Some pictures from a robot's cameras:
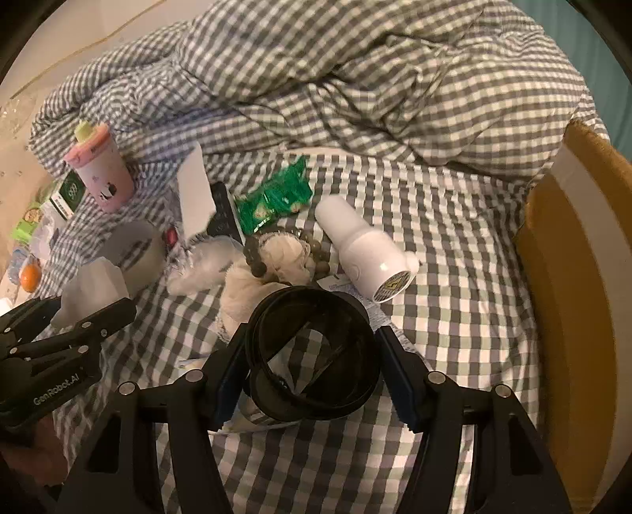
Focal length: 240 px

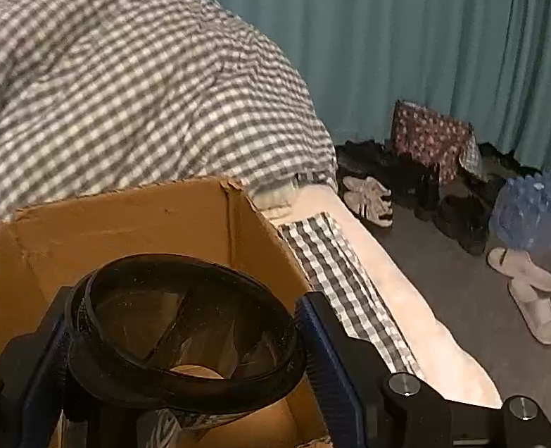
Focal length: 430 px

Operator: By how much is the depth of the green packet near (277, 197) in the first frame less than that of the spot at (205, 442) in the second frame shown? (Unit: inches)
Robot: 4.7 inches
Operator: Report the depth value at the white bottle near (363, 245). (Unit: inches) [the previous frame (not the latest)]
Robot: about 6.4 inches
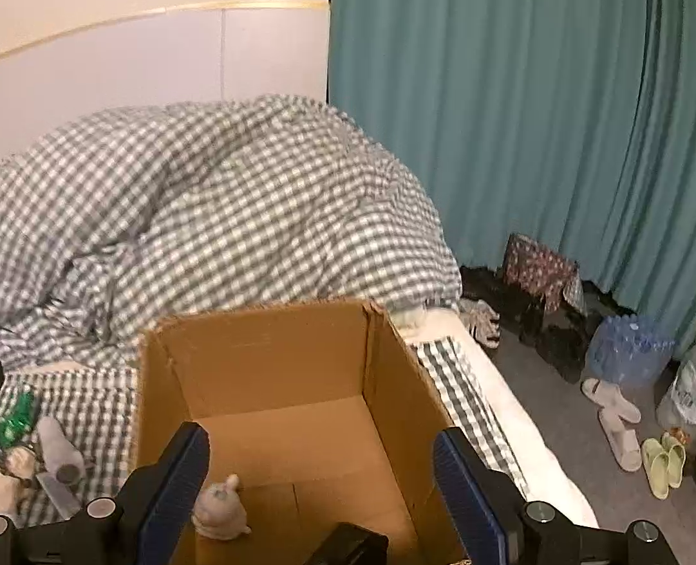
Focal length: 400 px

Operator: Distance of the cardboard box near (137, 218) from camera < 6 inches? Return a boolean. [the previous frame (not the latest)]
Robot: false
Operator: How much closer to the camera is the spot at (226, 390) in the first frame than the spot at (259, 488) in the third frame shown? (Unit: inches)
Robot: 10.9 inches
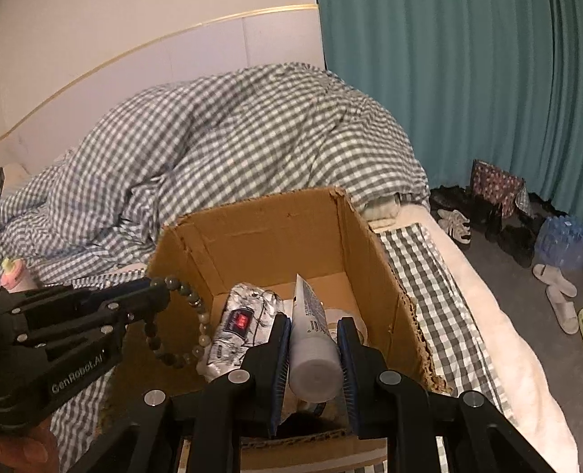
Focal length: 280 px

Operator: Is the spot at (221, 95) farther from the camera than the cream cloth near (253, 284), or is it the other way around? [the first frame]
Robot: the spot at (221, 95)
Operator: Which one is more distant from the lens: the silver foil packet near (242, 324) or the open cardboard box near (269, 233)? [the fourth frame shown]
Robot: the open cardboard box
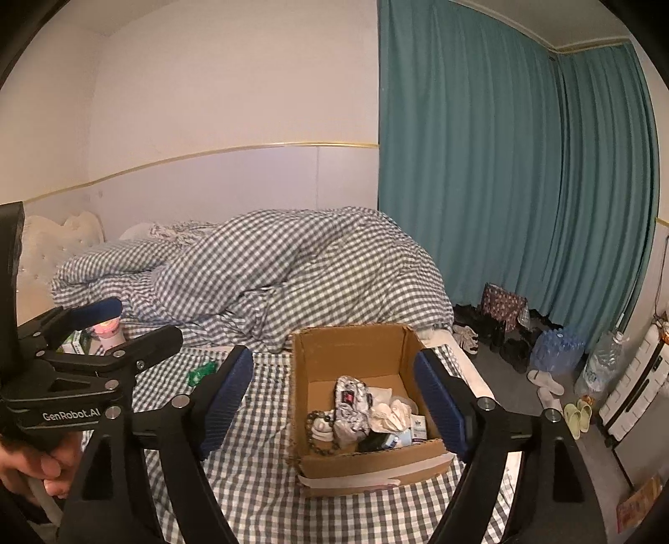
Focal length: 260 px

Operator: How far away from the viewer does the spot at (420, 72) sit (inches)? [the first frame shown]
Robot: about 7.0 inches
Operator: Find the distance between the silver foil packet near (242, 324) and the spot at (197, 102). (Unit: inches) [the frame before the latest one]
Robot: about 15.4 inches
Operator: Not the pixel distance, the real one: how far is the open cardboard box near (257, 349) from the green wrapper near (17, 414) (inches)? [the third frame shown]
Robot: about 13.7 inches
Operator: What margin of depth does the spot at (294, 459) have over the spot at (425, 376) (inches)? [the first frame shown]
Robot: about 1.7 inches
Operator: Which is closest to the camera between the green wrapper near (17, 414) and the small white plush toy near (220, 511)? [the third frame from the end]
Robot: the small white plush toy
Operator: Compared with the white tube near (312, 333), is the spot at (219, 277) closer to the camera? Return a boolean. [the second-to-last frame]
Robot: false
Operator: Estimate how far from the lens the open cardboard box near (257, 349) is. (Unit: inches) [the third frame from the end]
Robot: about 15.0 inches
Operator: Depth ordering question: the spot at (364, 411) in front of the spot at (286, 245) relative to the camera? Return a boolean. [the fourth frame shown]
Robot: true
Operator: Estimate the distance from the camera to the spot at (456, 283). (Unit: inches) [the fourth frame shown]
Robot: about 13.1 inches
